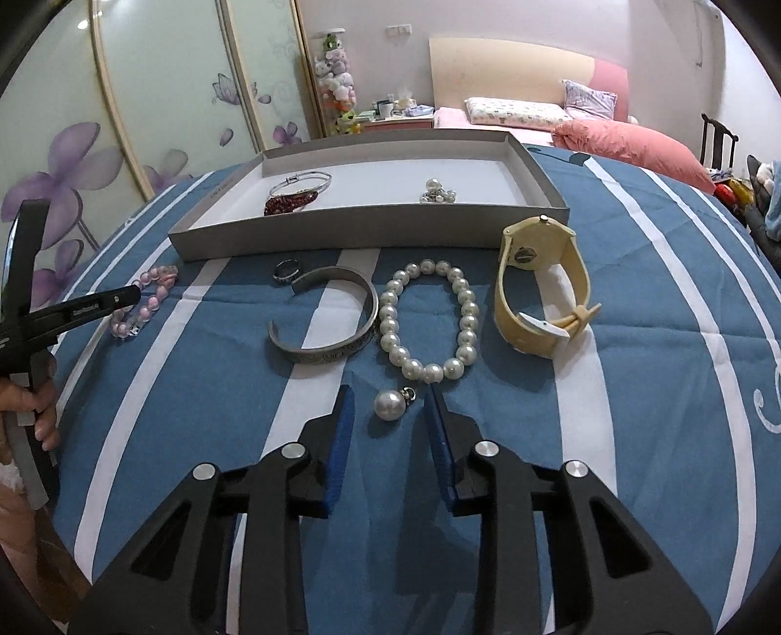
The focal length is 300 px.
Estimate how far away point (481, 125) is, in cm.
139.5
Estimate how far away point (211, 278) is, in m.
0.214
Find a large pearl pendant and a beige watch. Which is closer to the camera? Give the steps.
Large pearl pendant: pixel (391, 404), depth ~ 12.0 cm
Beige watch: pixel (532, 243), depth ~ 15.7 cm
Comparison: 12.0 < 15.7
Answer: large pearl pendant
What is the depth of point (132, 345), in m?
0.176
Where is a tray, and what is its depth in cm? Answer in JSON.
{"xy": [478, 215], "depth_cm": 17.0}
